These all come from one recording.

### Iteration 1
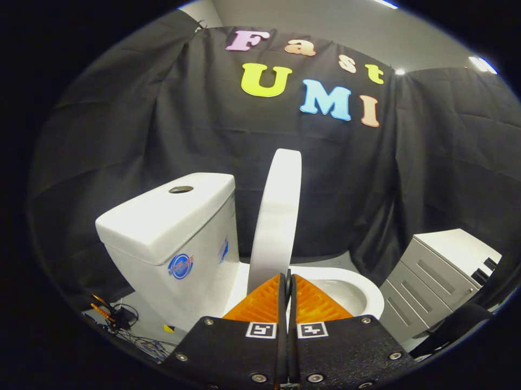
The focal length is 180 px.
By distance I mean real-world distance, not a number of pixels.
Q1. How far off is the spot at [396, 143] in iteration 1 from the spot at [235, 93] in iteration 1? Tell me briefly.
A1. ~126.7 cm

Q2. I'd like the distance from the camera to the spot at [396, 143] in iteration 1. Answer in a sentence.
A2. The depth is 102.3 cm.


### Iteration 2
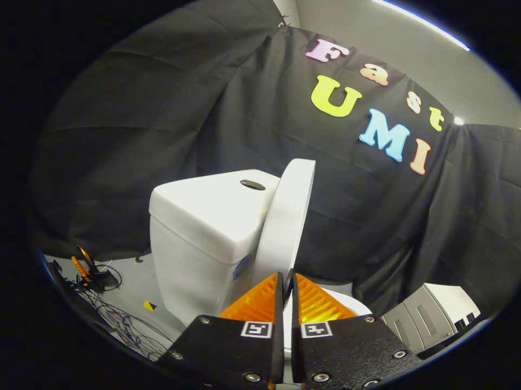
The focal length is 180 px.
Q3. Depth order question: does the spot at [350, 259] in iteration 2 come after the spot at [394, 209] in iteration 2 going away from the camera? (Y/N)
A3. Y

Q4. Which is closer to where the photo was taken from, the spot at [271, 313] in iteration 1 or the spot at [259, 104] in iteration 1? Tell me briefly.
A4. Closer: the spot at [271, 313] in iteration 1

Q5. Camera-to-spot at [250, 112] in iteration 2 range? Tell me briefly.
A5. Roughly 95.5 cm from the viewpoint.

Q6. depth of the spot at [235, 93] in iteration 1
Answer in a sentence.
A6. The spot at [235, 93] in iteration 1 sits about 90.4 cm away.

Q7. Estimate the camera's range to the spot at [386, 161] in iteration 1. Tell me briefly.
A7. 110.4 cm from the camera.

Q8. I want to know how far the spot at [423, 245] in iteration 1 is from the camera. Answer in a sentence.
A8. The camera is 37.4 cm from the spot at [423, 245] in iteration 1.

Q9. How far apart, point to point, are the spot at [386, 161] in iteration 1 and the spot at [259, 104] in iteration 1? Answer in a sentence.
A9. It comes to 107.6 cm.

